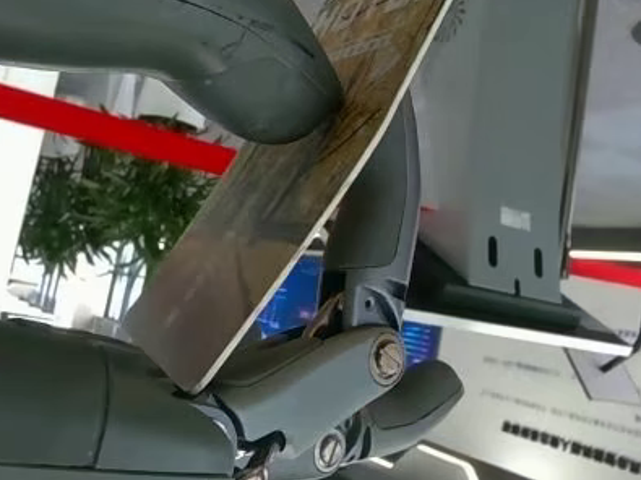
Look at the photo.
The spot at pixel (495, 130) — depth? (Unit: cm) 113.3 cm
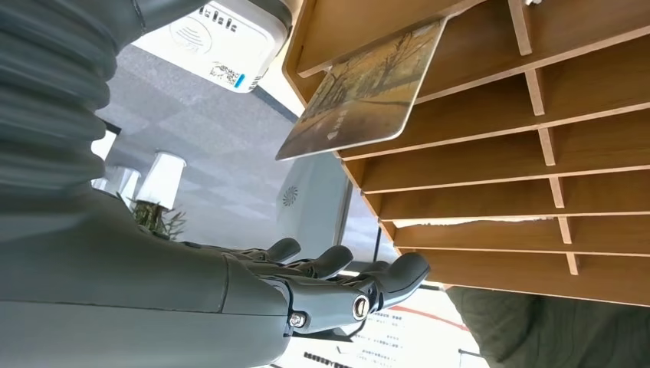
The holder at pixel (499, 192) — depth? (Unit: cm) 17.7 cm
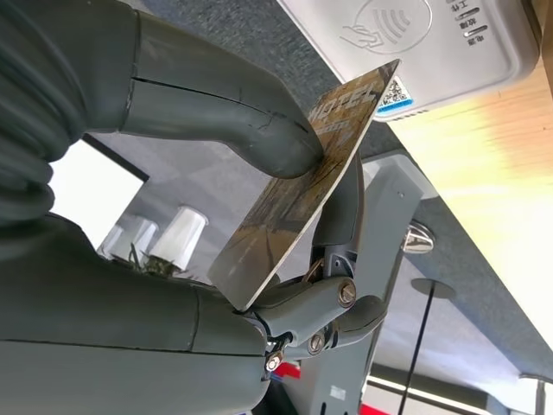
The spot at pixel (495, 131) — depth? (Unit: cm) 21.0 cm
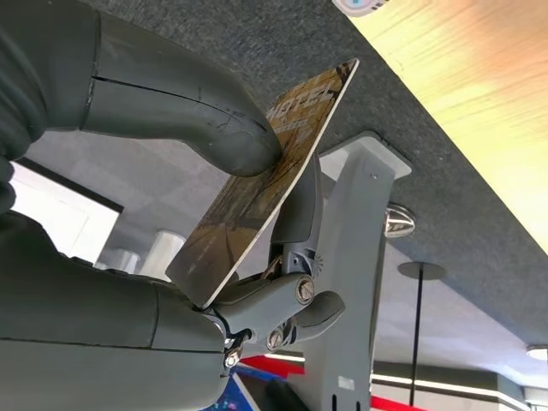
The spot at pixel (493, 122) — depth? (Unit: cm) 27.4 cm
